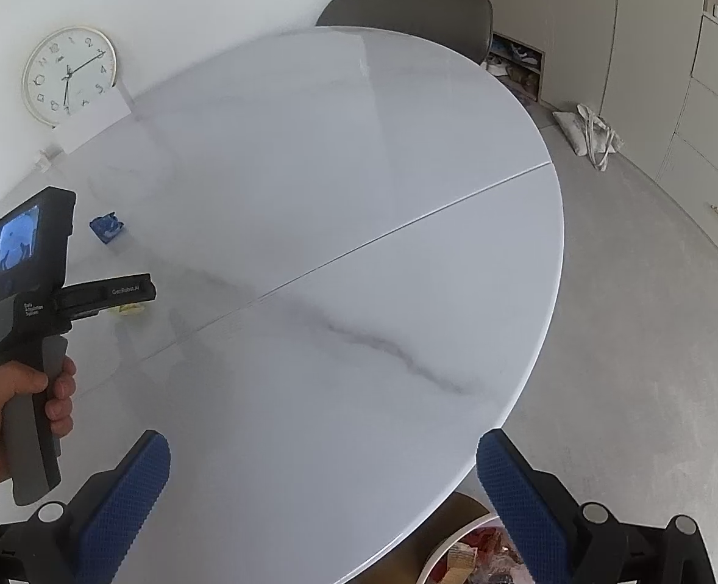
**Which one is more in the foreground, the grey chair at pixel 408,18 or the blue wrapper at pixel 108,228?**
blue wrapper

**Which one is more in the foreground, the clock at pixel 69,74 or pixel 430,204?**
pixel 430,204

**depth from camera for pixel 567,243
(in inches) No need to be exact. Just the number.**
49

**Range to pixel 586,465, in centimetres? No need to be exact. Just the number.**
82

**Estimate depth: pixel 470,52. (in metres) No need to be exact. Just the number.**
0.66

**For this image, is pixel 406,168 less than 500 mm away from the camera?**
yes

